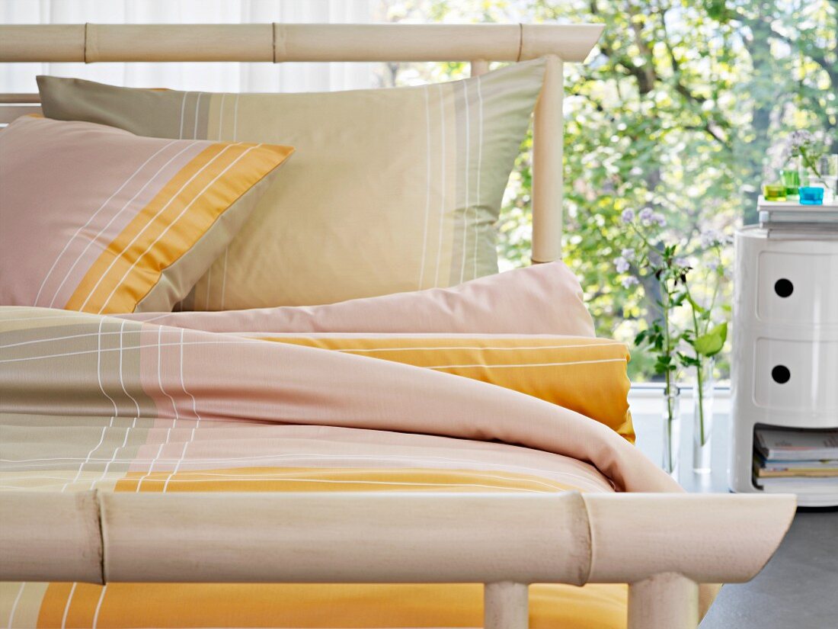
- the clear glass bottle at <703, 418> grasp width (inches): 1.6
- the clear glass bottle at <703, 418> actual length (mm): 232
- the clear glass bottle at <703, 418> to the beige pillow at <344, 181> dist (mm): 1116
